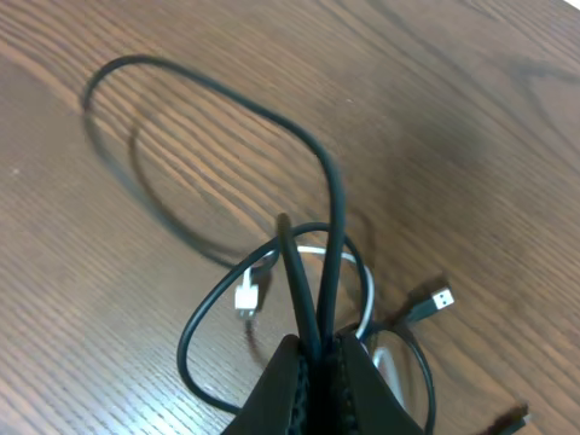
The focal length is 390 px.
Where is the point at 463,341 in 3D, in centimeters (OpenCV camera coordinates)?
(12.2, 8.7, 26.7)

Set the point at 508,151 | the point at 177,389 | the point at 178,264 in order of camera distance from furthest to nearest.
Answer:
the point at 508,151, the point at 178,264, the point at 177,389

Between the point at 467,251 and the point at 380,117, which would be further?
the point at 380,117

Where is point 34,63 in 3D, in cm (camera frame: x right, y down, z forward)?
(-19.9, -12.1, 32.1)

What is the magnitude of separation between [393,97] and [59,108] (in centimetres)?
26.0

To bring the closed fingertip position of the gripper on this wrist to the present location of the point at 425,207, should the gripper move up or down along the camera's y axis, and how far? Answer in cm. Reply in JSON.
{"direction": "up", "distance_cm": 4.2}

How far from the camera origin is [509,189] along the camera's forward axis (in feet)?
0.974

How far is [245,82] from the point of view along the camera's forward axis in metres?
0.318

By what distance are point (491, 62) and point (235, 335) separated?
0.307 meters

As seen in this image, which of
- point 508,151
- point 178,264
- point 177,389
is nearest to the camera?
point 177,389

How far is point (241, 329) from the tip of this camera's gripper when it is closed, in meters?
0.183

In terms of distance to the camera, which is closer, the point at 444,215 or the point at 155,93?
the point at 444,215

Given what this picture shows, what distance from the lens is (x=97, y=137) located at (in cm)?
30.5

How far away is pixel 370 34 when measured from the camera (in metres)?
0.332

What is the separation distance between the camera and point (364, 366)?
0.074 metres

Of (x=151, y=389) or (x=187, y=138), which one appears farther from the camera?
(x=187, y=138)

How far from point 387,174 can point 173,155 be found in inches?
6.41

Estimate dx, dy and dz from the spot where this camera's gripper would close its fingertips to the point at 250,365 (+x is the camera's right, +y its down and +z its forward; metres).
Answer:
(-0.032, 0.064, 0.168)

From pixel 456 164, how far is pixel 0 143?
34.4cm

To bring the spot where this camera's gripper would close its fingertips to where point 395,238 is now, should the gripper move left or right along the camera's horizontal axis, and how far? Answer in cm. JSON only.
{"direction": "right", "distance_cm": 7.2}

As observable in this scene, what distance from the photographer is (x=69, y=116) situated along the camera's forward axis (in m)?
0.309

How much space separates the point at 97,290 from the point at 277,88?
0.199 m

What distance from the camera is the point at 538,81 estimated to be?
0.322 metres

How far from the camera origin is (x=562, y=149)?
0.306 metres

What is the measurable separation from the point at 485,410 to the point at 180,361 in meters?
0.208

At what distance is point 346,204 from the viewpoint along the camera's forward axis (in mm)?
292

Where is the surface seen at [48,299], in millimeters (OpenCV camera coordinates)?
(-161, 55, 274)
